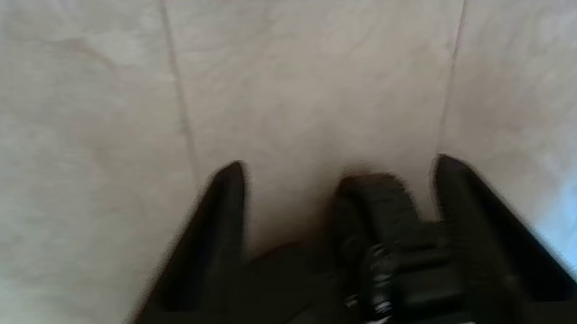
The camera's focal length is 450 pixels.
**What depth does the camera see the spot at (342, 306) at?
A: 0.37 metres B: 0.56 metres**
A

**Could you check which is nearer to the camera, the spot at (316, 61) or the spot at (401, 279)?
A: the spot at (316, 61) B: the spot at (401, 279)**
B

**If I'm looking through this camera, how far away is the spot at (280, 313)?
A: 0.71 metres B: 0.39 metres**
B

